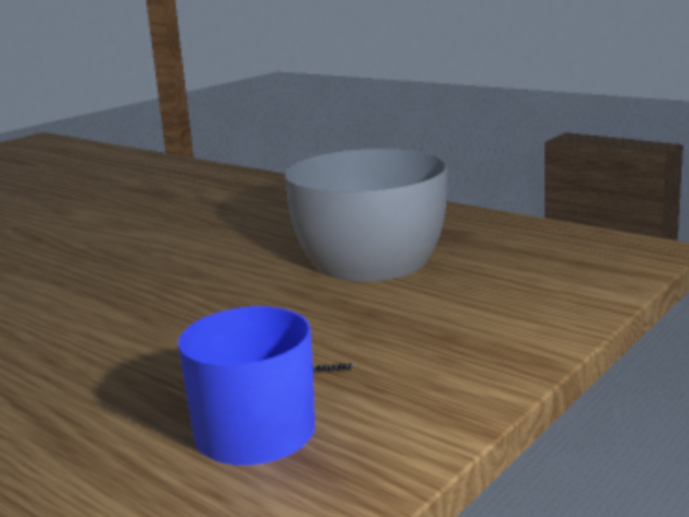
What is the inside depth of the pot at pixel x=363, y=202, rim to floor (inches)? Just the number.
4
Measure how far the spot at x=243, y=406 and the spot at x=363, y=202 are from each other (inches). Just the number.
12
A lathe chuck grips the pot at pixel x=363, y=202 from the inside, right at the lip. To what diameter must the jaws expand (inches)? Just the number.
6
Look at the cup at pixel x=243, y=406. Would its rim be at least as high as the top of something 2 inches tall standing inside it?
Yes.
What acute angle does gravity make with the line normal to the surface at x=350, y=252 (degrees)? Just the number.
74
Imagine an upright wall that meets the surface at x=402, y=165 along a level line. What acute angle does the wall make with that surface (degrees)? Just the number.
2
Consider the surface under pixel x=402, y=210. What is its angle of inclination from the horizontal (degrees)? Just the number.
87
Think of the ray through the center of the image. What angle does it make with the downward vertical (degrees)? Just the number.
69
